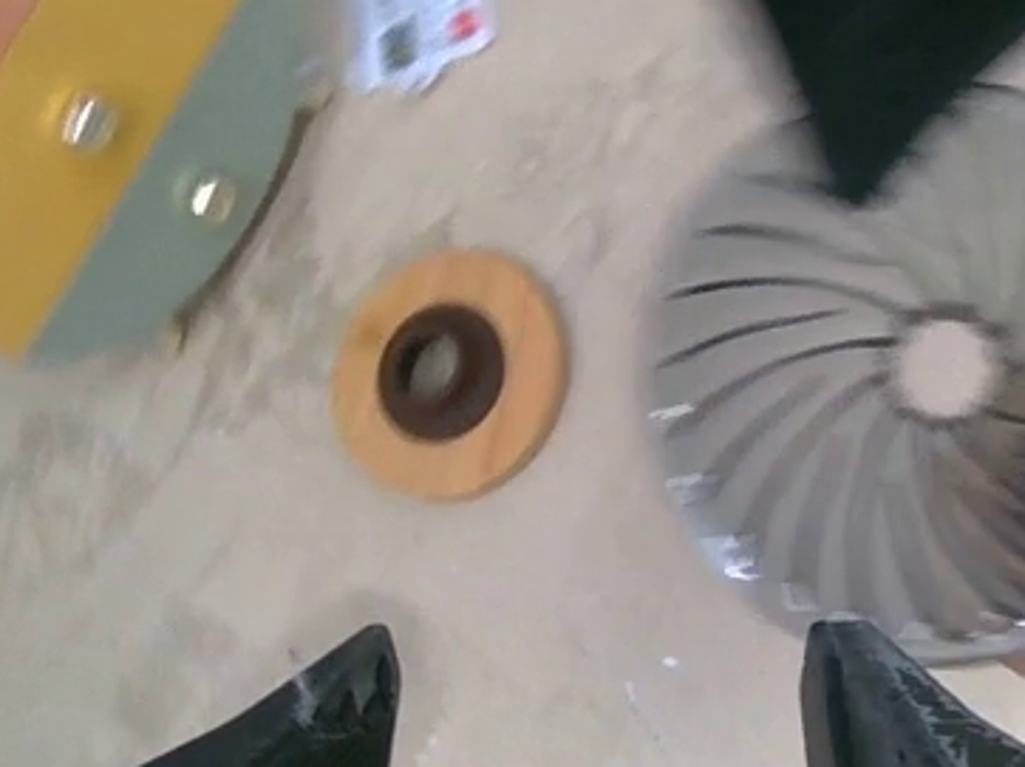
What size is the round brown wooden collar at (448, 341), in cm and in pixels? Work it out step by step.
True size ≈ 11.9 cm
Edges: (448, 253), (448, 499)
Size in the image = 499 - 253 = 246 px
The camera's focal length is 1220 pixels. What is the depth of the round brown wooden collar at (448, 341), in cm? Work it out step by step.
Depth = focal length × true size / size in the image = 1220 × 11.9 / 246 = 59.0 cm
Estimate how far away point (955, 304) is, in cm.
25.2
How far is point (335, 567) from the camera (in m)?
0.58
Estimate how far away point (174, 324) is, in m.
0.64
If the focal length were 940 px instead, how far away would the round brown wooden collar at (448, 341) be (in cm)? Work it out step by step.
Depth = focal length × true size / size in the image = 940 × 11.9 / 246 = 45.5 cm
